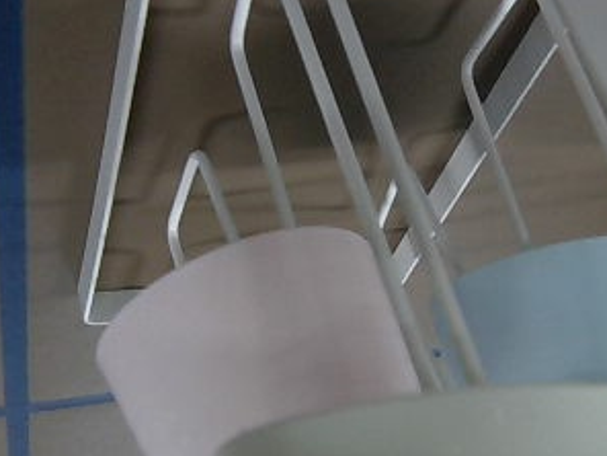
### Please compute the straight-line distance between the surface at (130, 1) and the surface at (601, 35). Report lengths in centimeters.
13 centimeters

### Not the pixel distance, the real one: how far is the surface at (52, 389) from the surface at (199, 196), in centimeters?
15 centimeters

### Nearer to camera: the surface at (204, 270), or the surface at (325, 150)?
the surface at (204, 270)

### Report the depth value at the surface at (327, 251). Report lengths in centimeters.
22 centimeters

